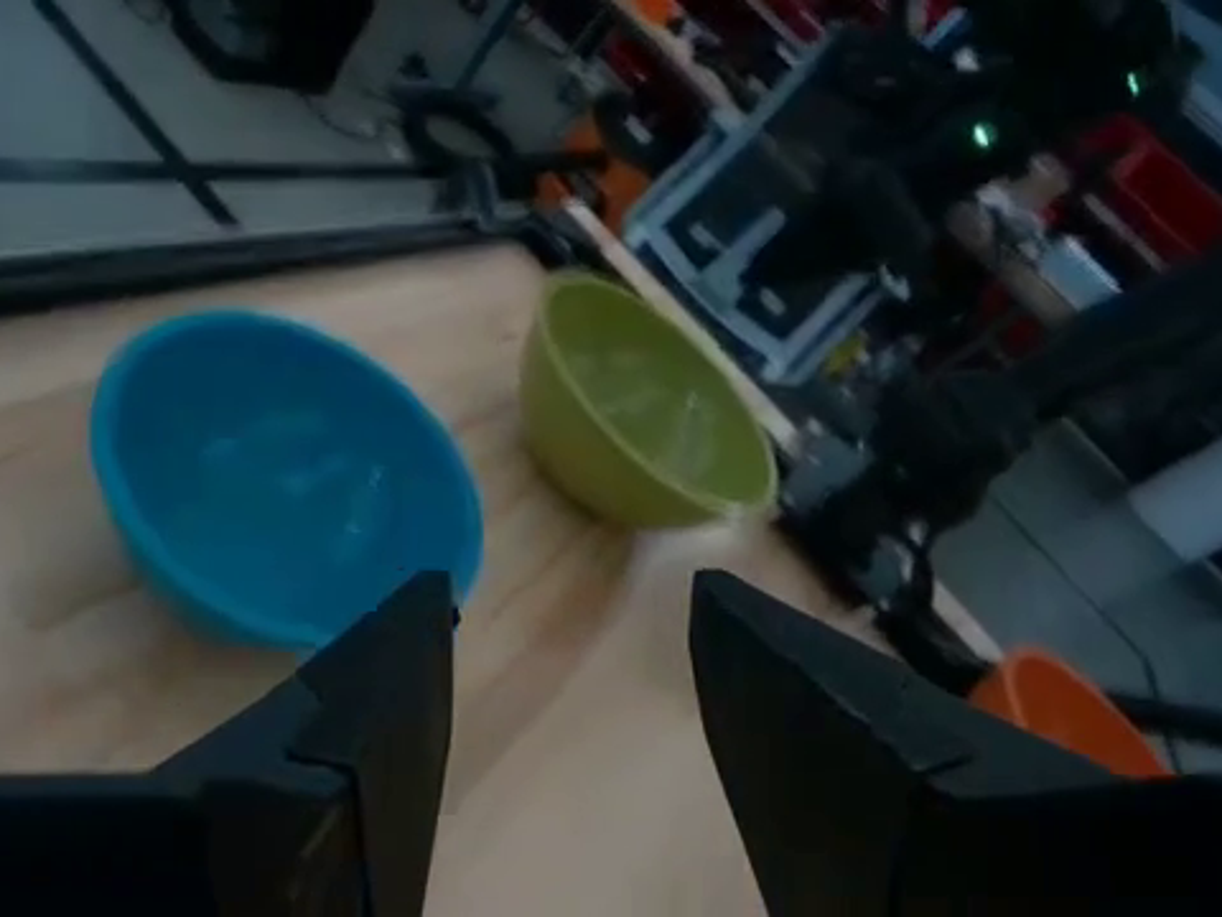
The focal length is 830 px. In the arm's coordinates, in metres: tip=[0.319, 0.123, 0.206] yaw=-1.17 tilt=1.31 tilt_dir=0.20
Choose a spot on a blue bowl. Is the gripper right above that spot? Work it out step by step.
Blue bowl: pixel (286, 482)
Where the gripper would land: below the image
Offset right in the image ≈ 0.000 m
Offset up in the image ≈ 0.200 m
Image right, in the arm's axes = (cos(yaw), sin(yaw)) = (cos(-1.17), sin(-1.17)) = (0.390, -0.921)
Image up, in the arm's axes = (-sin(yaw), cos(yaw)) = (0.921, 0.390)
Move = offset right × image right + offset up × image up = 0.000 × (0.390, -0.921) + 0.200 × (0.921, 0.390) = (0.184, 0.078) m
New position = tip + move = (0.319, 0.123) + (0.184, 0.078) = (0.503, 0.201) m
Length of the move = √(0.184² + 0.078²) = 0.200 m
Lined up (within 0.02 m)? 0.200 ≥ 0.02, so no
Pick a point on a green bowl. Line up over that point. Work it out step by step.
Green bowl: pixel (632, 469)
Where the gripper would land: below the image
Offset right in the image ≈ 0.161 m
Offset up in the image ≈ 0.270 m
Image right, in the arm's axes = (cos(yaw), sin(yaw)) = (cos(-1.17), sin(-1.17)) = (0.390, -0.921)
Image up, in the arm's axes = (-sin(yaw), cos(yaw)) = (0.921, 0.390)
Move = offset right × image right + offset up × image up = 0.161 × (0.390, -0.921) + 0.270 × (0.921, 0.390) = (0.311, -0.043) m
New position = tip + move = (0.319, 0.123) + (0.311, -0.043) = (0.630, 0.080) m
Length of the move = √(0.311² + (-0.043)²) = 0.314 m
Lined up before the move (within 0.02 m)? 0.314 ≥ 0.02, so no
